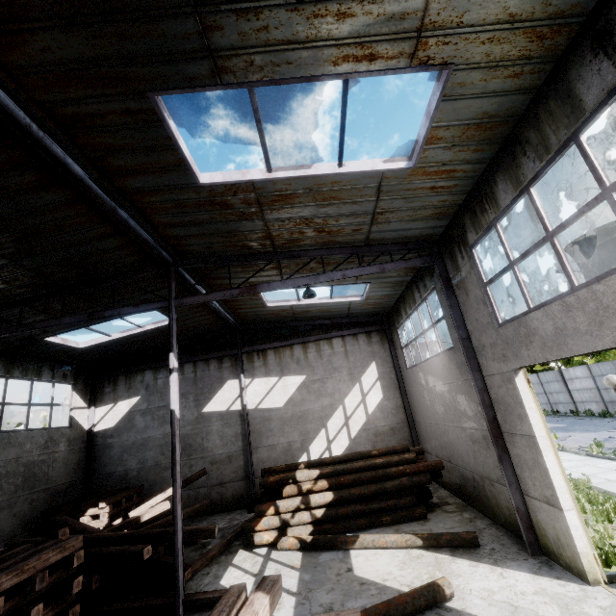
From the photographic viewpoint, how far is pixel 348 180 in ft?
21.5

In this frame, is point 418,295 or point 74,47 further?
point 418,295

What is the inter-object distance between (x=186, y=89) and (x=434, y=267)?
7950mm

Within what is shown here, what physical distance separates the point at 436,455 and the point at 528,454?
6489mm

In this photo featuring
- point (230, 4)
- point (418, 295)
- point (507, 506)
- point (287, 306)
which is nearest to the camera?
point (230, 4)

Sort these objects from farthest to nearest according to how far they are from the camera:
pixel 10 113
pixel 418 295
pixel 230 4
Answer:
1. pixel 418 295
2. pixel 10 113
3. pixel 230 4

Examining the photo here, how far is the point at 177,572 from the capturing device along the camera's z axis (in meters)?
6.86

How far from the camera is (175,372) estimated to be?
8383 mm

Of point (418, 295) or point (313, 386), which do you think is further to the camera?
point (313, 386)

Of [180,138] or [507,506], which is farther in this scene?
[507,506]

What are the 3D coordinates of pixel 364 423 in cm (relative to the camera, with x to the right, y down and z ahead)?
(275, 567, 1506)

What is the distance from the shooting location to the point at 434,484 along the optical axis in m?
13.0

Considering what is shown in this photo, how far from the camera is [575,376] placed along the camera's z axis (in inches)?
1008

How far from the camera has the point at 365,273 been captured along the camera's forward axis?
894cm

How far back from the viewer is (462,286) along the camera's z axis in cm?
816

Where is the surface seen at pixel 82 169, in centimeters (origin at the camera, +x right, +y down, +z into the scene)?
(-430, -263, 587)

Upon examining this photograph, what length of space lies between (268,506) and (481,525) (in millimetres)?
6286

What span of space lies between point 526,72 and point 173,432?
993cm

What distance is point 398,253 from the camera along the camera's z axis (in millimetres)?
9875

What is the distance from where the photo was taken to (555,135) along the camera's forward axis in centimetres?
468

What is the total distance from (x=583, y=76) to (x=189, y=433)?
57.3 feet

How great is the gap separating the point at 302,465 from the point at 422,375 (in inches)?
229

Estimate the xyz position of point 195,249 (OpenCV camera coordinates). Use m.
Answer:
(-3.25, -1.69, 8.92)
